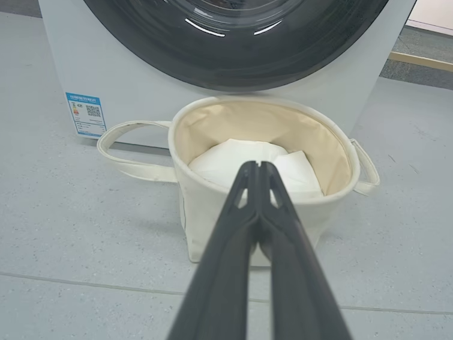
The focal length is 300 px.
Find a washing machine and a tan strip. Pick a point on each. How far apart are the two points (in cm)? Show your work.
Washing machine: pixel (195, 13), depth ≈ 49.6 cm
Tan strip: pixel (405, 58), depth ≈ 122.8 cm
Difference in the image plane ≈ 71.1 cm
Depth difference = 122.8 − 49.6 = 73.2 cm
Straight-line distance = √(difference in the image plane² + depth difference²) = √(71.1² + 73.2²) = 102.0 cm
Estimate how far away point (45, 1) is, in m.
0.460
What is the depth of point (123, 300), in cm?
46.3
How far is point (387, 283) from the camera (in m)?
0.571
